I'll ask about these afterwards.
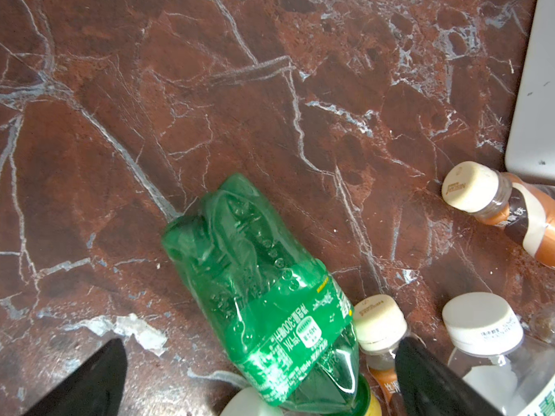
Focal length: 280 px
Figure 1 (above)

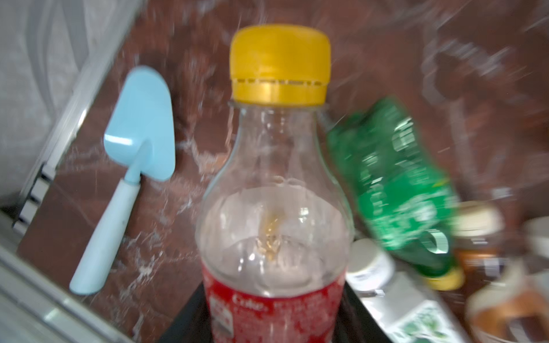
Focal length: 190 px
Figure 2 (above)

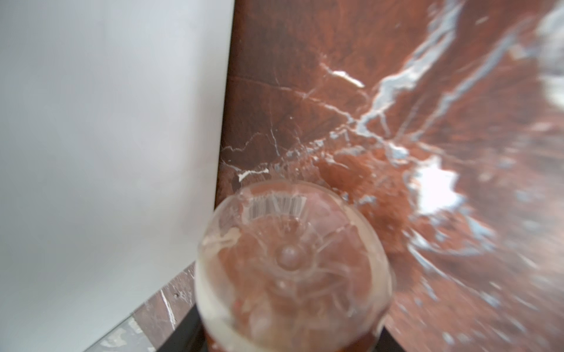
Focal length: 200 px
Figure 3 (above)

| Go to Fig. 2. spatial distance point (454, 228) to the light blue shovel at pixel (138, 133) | 29.7 cm |
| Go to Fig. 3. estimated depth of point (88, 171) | 7.2 cm |
